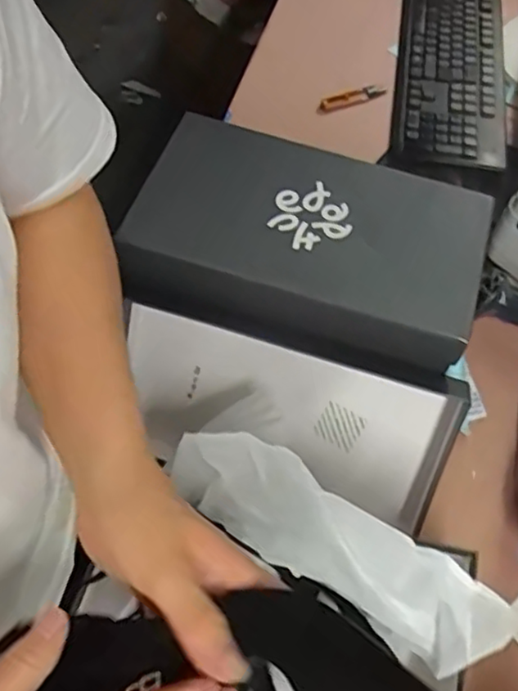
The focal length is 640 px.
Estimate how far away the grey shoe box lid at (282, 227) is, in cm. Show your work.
Edges: (135, 199), (479, 287)
True size: about 31.4 cm
Size in pixels = sqrt((479 - 135)^2 + (287 - 199)^2) = 355 px
Distance from the camera = focal length * true size / size in pixels = 640 * 31.4 / 355 = 56.6 cm
